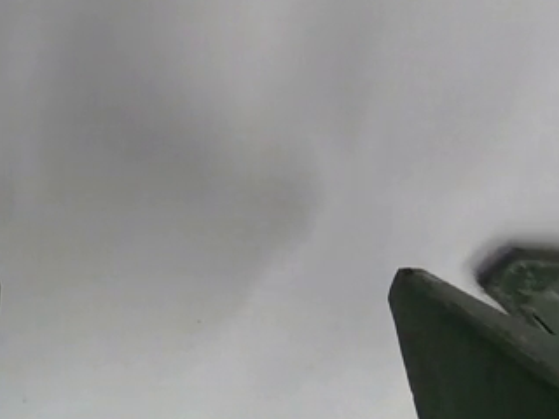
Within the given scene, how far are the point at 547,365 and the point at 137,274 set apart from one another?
0.11 metres

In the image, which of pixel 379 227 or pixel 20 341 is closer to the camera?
pixel 20 341

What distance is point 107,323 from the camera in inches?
7.04

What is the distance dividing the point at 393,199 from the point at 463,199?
33 mm

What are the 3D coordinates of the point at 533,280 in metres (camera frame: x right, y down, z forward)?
(0.060, 0.017, 0.170)

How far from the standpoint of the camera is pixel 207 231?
188 mm

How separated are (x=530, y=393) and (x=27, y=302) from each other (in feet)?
0.39

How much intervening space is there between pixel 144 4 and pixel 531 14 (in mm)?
142

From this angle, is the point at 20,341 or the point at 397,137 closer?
the point at 20,341

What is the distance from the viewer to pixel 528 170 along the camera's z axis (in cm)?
26.2

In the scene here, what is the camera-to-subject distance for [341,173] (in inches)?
8.36

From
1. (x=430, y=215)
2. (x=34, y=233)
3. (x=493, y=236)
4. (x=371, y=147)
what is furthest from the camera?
(x=493, y=236)

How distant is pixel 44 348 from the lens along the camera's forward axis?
6.71 inches

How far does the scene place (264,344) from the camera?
21.5 cm

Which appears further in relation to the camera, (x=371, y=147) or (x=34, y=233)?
(x=371, y=147)

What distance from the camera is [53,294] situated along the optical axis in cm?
16.8

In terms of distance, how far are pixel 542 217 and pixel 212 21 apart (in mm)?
166

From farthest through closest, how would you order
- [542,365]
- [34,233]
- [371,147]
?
[371,147] → [34,233] → [542,365]

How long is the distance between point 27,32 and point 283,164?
82 millimetres

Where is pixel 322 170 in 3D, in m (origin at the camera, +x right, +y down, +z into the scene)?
(0.012, -0.012, 0.207)

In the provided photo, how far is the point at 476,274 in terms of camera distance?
264 mm

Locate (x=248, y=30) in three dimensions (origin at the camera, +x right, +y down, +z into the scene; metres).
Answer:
(-0.008, -0.047, 0.179)

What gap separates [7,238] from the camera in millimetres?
157
